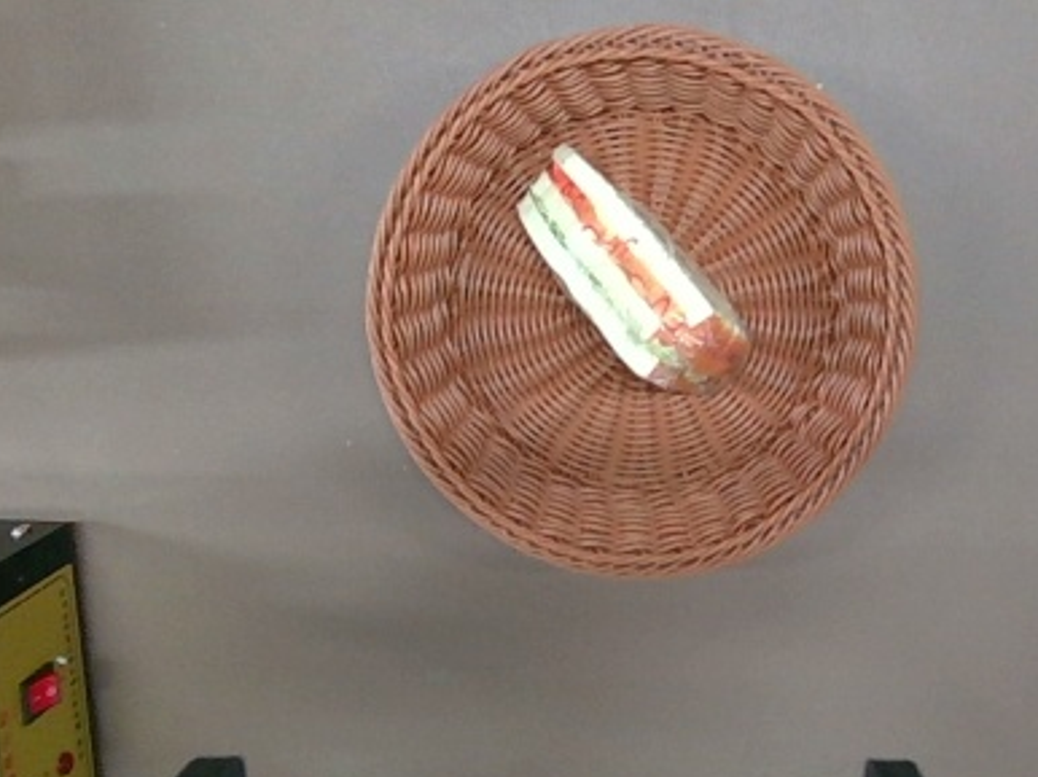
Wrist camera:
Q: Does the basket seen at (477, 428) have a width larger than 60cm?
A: nope
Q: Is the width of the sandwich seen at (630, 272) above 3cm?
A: yep
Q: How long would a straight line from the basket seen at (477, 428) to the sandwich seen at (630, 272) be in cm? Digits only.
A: 15.6
